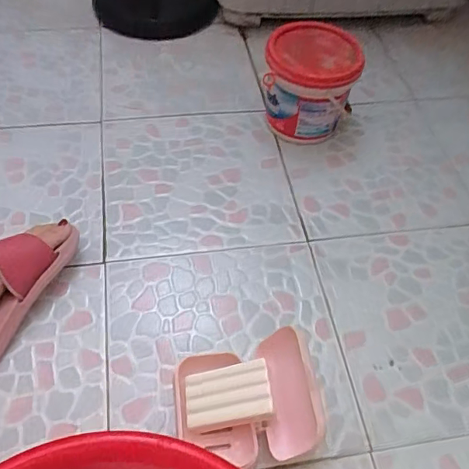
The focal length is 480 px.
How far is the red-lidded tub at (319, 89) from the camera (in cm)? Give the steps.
Edges: (313, 20), (313, 142)
Physical size ≈ 20.5 cm
Apparent size = 142 - 20 = 122 px
Depth = focal length × physical size / apparent size = 480 × 20.5 / 122 = 80.7 cm
